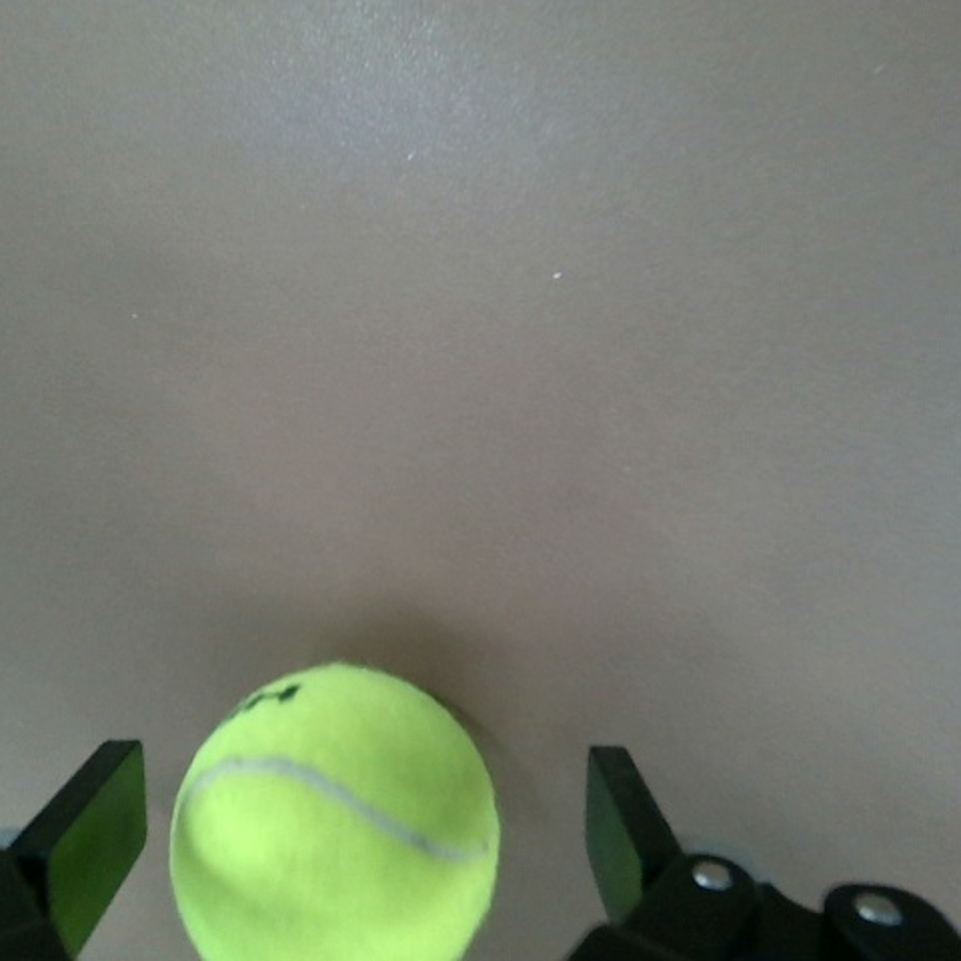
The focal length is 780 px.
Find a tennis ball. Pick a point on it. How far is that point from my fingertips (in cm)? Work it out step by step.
Where the fingertips would meet: at (372, 765), depth ≈ 16.4 cm
Tennis ball: at (335, 825), depth ≈ 13.4 cm
Forward = object depth - fingertip depth = 13.4 - 16.4 = -3.0 cm
Right of the fingertips ≈ -0.5 cm
Down from the fingertips ≈ 0.0 cm
Straight-line distance = √(forward² + right² + down²) = √((-3.0)² + (-0.5)² + 0.0²) = 3.0 cm
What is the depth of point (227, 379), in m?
0.183
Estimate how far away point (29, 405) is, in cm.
18.9
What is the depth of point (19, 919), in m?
0.096
